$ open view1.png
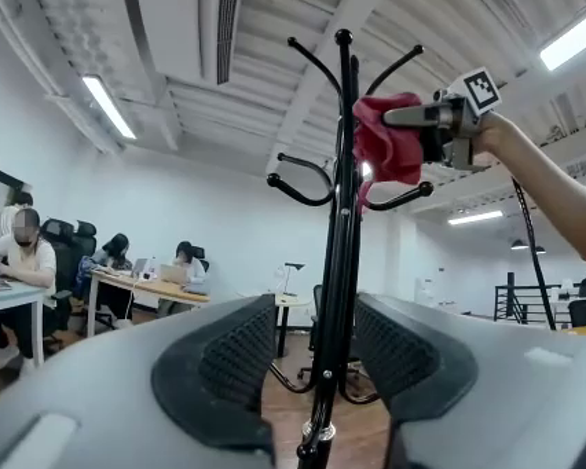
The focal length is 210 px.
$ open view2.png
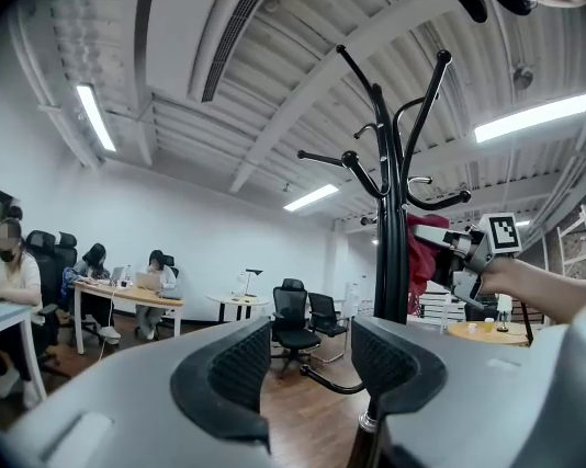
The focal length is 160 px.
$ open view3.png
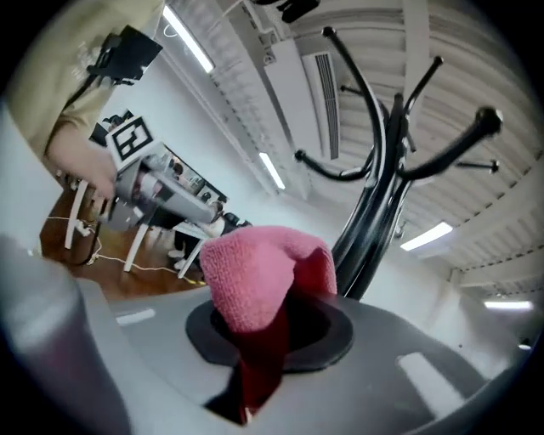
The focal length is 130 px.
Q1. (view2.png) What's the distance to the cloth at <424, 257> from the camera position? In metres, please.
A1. 0.2 m

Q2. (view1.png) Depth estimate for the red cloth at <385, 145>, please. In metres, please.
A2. 0.3 m

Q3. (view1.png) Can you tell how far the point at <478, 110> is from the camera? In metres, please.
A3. 0.2 m

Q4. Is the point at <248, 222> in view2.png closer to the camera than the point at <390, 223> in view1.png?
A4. yes

